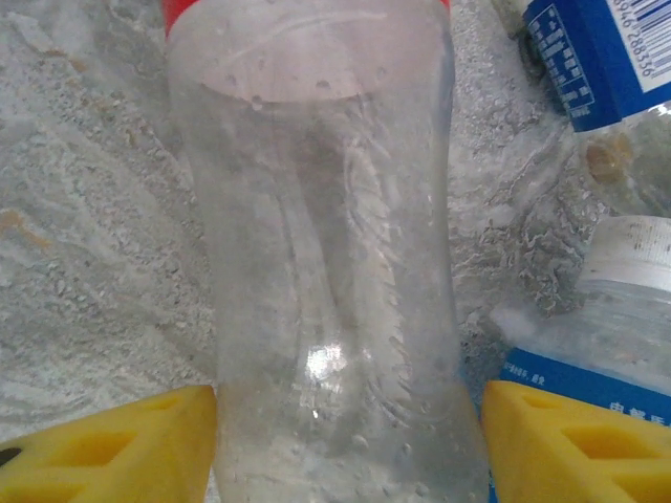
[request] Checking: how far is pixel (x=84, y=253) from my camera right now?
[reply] That's 4.4 inches.
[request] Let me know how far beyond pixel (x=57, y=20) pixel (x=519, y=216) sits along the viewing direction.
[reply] Estimated 1.4 inches.
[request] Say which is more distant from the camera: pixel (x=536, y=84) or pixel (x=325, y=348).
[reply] Pixel (x=536, y=84), I'd say.
